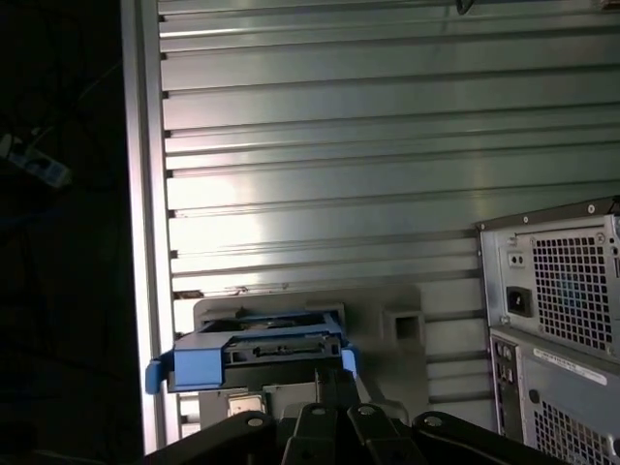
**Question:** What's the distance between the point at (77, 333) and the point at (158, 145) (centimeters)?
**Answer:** About 105.7 centimeters

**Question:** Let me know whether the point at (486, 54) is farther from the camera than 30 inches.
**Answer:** No

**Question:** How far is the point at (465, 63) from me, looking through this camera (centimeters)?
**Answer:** About 38.7 centimeters

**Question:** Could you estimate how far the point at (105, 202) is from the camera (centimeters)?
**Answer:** About 119.5 centimeters

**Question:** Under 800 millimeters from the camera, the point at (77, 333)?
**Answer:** No

